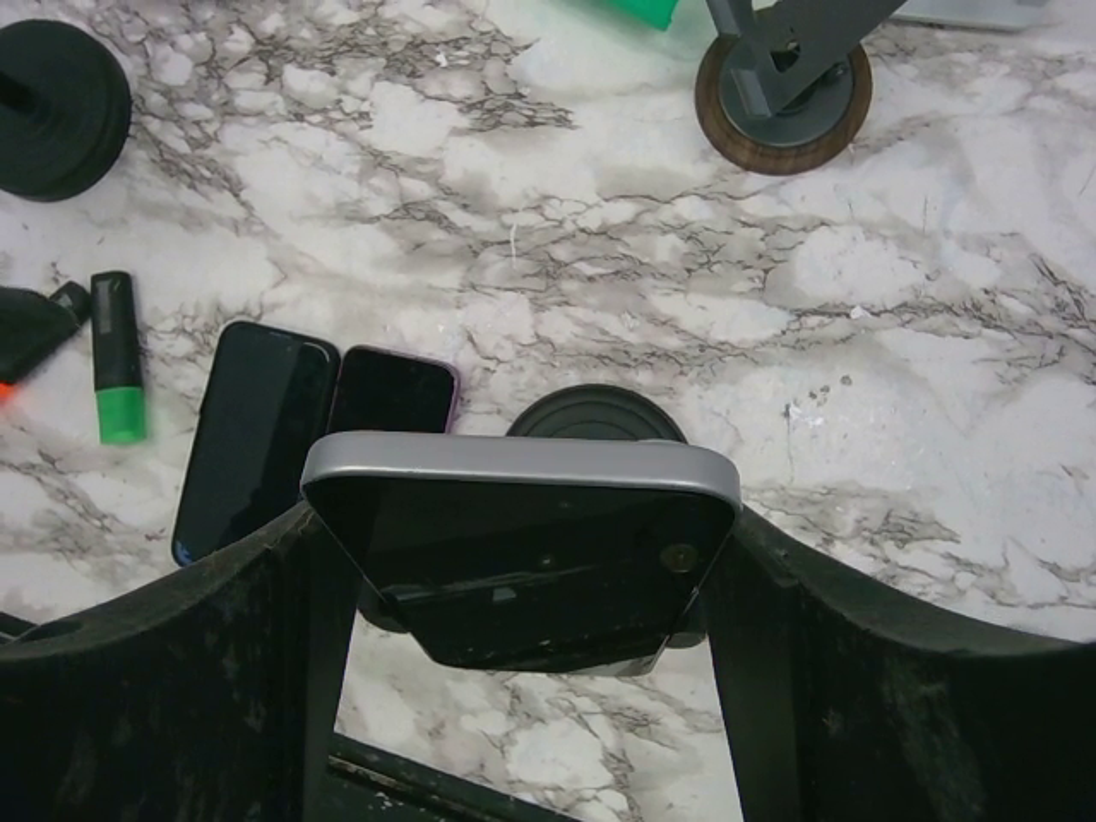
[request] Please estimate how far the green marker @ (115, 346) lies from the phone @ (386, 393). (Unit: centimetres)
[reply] 17.2cm
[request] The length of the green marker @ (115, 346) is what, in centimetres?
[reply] 10.5cm
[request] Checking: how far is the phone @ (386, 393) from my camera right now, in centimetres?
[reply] 38.1cm
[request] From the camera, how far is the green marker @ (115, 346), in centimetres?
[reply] 39.9cm
